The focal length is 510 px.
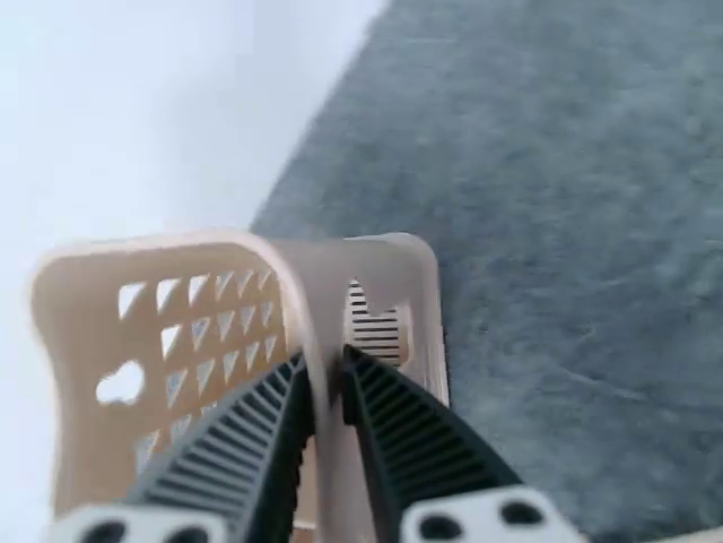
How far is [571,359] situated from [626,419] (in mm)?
34

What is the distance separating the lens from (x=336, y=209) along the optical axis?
1.049 ft

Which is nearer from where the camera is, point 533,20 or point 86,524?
point 86,524

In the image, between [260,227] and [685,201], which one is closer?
[685,201]

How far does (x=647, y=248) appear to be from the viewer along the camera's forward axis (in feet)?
0.763

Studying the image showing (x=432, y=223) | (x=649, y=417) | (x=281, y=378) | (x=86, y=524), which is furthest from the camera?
(x=432, y=223)

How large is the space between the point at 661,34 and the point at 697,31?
0.015 meters

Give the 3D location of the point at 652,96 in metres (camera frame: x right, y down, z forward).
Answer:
(0.136, -0.083, 0.238)

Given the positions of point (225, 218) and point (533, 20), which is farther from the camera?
point (225, 218)

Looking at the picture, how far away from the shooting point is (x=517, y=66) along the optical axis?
27.3 centimetres

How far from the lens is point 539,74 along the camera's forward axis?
0.267m

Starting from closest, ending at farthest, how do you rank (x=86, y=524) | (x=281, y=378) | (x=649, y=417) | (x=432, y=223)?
(x=86, y=524) < (x=281, y=378) < (x=649, y=417) < (x=432, y=223)

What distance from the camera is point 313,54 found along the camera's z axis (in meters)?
0.339

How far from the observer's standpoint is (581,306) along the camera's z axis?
9.57 inches

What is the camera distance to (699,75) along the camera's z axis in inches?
9.02

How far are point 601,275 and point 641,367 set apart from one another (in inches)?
1.74

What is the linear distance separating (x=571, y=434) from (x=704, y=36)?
0.627ft

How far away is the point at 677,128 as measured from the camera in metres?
0.232

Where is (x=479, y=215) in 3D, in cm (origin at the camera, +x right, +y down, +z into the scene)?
(6.4, -3.2, 27.4)

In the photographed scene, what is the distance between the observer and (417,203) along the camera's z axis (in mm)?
293

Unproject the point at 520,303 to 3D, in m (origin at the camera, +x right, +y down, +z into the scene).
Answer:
(0.080, 0.015, 0.258)

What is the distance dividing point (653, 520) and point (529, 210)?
14.9cm

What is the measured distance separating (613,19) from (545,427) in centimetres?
20.1
